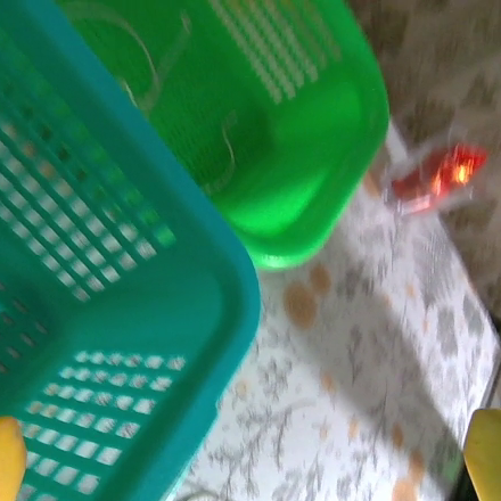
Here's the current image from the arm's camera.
L/R offset to the green basket seen at (322, 195) from the tips?

About 5.1 cm to the right.

Tell me the along-axis distance from the gripper's tips to the green basket seen at (322, 195).

The green basket seen at (322, 195): 19.6 cm.

